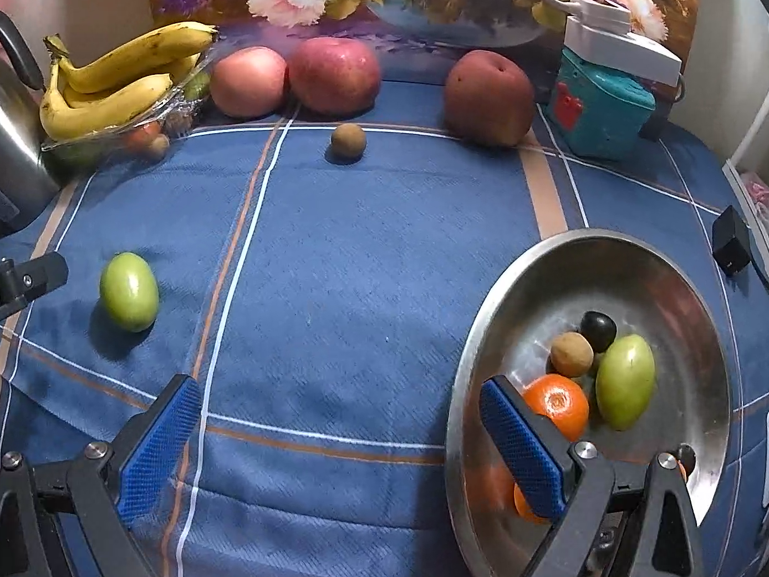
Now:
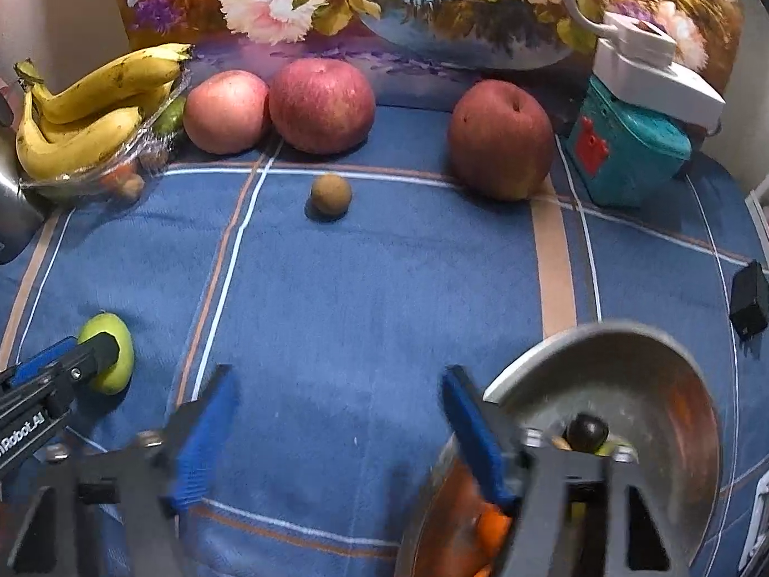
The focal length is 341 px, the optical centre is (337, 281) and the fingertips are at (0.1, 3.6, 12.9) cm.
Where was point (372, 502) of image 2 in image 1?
[408, 403]
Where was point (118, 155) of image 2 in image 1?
[150, 112]
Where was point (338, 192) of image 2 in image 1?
[355, 136]
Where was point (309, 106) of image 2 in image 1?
[327, 70]
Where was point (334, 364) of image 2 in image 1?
[361, 272]
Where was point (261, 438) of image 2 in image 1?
[291, 347]
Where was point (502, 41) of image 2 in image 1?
[486, 23]
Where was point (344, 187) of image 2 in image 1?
[360, 134]
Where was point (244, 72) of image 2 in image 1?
[266, 48]
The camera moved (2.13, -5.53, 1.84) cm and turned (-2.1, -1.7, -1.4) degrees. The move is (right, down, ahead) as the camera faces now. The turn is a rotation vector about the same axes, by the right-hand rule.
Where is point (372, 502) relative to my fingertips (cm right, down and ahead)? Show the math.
In image 1: (408, 403)
Lens distortion: too large to triangulate
Estimated depth ≈ 14.3 cm
Right of the camera ≈ 1.7 cm
Down from the camera ≈ 11.0 cm
From the fingertips = (right, down, depth) - fingertips = (1.7, 11.0, 14.3) - (0.1, 3.6, 12.9) = (1.6, 7.4, 1.4) cm
Between the fingers? no
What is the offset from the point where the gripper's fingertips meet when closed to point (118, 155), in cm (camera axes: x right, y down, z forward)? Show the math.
In image 1: (150, 112)
Lens distortion: too large to triangulate
Estimated depth ≈ 19.0 cm
Right of the camera ≈ -15.3 cm
Down from the camera ≈ -8.8 cm
From the fingertips = (right, down, depth) - fingertips = (-15.3, -8.8, 19.0) - (0.1, 3.6, 12.9) = (-15.4, -12.4, 6.1) cm
Between the fingers? no
